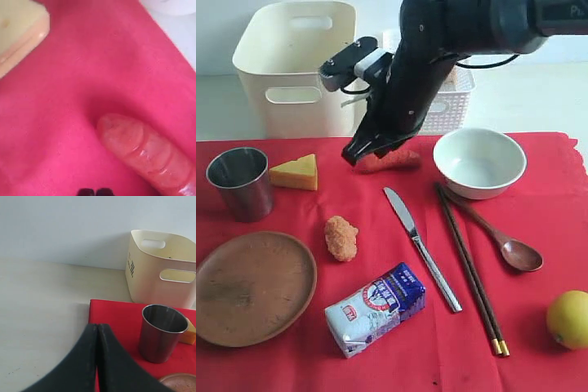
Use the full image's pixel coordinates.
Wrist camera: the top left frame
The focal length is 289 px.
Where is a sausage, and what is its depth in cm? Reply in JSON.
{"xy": [159, 169], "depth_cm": 17.0}
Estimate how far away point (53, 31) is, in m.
0.193
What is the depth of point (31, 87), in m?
0.191
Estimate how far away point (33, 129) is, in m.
0.189
